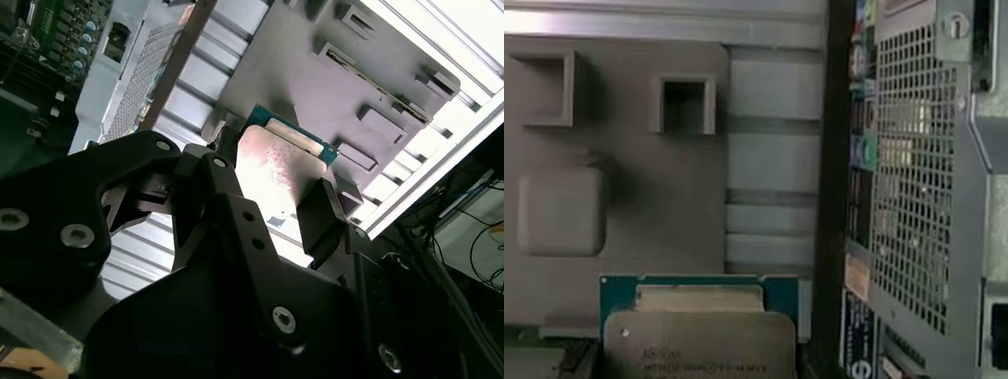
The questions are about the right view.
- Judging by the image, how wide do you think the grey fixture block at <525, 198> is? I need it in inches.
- Close to 1.1 in.
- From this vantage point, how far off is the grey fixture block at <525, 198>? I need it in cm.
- The camera is 23.0 cm from the grey fixture block at <525, 198>.
